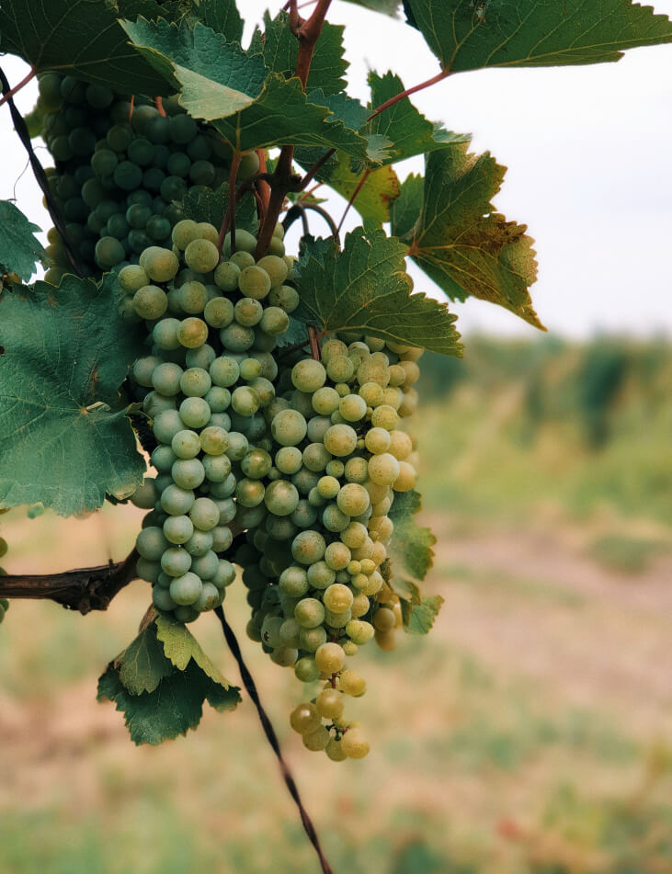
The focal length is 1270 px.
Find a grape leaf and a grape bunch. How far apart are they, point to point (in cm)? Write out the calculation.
Grape leaf: at (238, 90), depth ≈ 50.3 cm
Grape bunch: at (331, 522), depth ≈ 53.2 cm
Difference across the image ≈ 17.7 cm
Depth difference = 53.2 − 50.3 = 2.9 cm
Straight-line distance = √(difference across the image² + depth difference²) = √(17.7² + 2.9²) = 17.9 cm
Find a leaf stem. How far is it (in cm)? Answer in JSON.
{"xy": [409, 93], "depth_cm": 54.6}
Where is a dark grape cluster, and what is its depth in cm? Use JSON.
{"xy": [121, 170], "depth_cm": 58.5}
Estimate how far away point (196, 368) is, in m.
0.52
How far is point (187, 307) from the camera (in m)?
0.52
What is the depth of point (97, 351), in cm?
54.7
